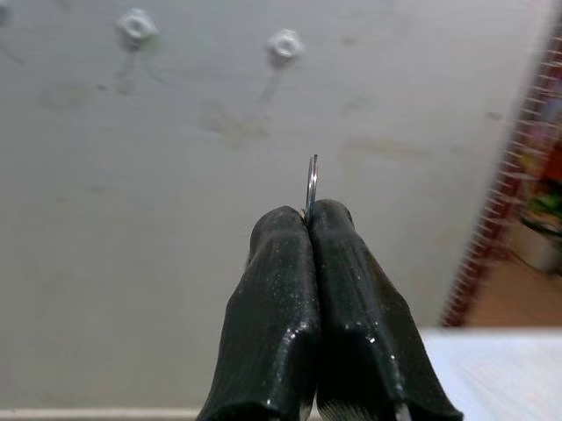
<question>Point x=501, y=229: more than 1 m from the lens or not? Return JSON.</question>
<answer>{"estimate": false}</answer>
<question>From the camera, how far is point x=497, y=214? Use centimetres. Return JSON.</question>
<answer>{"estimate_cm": 80.1}</answer>
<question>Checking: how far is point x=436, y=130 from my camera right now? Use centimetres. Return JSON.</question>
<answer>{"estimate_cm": 77.5}</answer>
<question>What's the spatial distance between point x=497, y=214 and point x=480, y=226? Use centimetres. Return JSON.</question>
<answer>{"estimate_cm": 4.4}</answer>
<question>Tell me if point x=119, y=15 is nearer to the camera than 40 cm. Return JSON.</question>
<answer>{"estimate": false}</answer>
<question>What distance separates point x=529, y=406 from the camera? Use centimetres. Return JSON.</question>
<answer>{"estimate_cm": 30.9}</answer>
